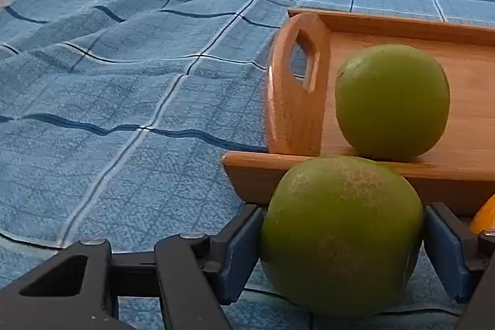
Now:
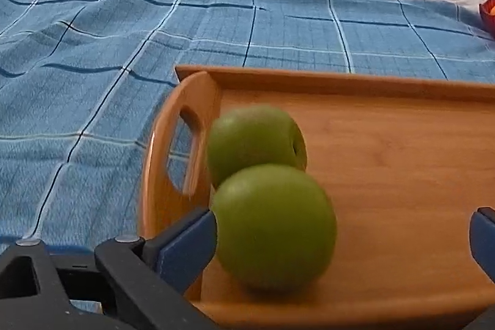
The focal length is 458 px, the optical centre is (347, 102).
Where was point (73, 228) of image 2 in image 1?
[193, 118]
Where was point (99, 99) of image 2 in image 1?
[215, 33]
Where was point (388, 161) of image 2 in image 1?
[485, 87]
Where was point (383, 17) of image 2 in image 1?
out of view
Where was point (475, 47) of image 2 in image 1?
out of view
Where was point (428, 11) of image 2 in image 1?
out of view
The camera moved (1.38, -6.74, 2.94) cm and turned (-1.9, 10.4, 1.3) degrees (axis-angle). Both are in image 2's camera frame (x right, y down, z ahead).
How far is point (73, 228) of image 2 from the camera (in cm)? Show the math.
In image 1: (193, 118)
Lens distortion: too large to triangulate
Depth ≈ 21.7 cm
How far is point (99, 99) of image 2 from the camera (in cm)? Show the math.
In image 1: (215, 33)
Lens distortion: too large to triangulate
Depth ≈ 33.1 cm
